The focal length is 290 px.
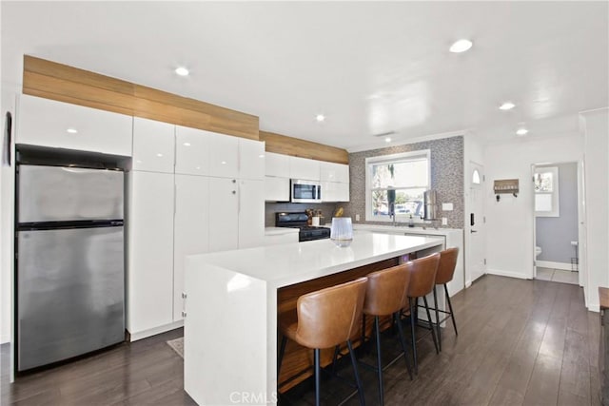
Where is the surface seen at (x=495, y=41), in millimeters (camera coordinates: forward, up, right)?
(2107, 1185, 1397)

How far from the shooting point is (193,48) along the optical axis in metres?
2.24

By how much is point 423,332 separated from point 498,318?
1.07m

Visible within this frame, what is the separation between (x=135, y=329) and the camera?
2.77 metres

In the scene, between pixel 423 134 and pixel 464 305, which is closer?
pixel 464 305

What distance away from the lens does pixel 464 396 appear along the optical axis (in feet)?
6.45

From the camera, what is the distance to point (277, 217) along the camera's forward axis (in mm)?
5102

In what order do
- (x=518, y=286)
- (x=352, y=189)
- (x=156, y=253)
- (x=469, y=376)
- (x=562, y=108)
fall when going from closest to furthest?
(x=469, y=376) < (x=156, y=253) < (x=562, y=108) < (x=518, y=286) < (x=352, y=189)

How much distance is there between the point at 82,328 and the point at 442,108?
174 inches

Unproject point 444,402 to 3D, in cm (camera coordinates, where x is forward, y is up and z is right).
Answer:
(191, -132, 93)

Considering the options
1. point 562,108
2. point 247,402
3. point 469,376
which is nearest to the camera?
point 247,402

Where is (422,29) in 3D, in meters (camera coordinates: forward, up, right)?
(1.98, 1.19, 0.81)

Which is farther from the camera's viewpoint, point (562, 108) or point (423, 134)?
point (423, 134)

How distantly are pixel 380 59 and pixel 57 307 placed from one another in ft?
10.9

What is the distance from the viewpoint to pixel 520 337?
2.87m

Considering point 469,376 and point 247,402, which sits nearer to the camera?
point 247,402

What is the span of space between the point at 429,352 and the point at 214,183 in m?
2.78

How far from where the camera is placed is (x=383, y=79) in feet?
9.10

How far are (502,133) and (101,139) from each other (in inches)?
219

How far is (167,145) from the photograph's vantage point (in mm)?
2998

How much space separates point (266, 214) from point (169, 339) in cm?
257

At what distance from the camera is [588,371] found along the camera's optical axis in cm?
227

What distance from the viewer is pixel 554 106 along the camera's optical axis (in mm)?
3426
